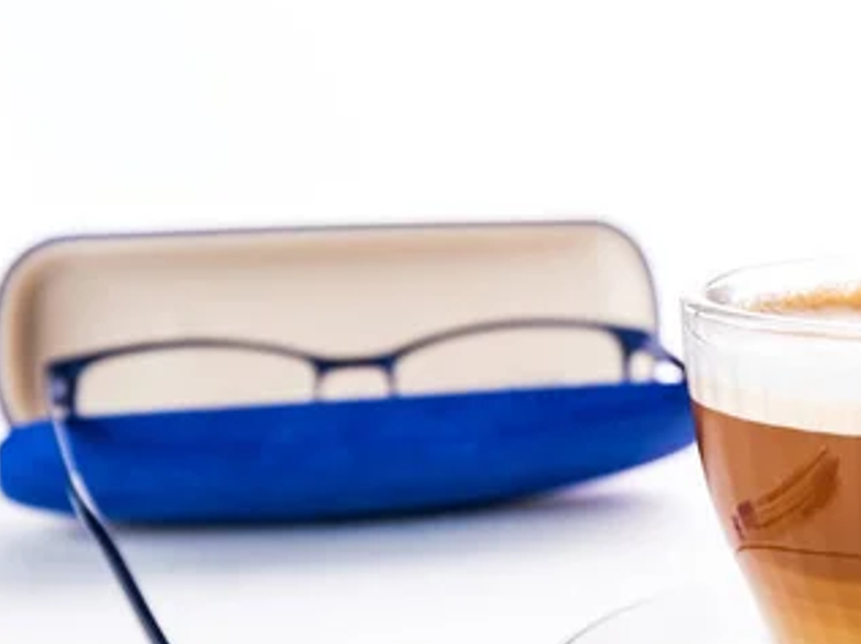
How far is the blue eyeglass case at pixel (x=343, y=324) from where the picture was taken? Reply in plain English.

692 millimeters.

What's the z-distance of the eyeglasses from the camera? Reply in plain English.

Somewhere near 687 millimeters.

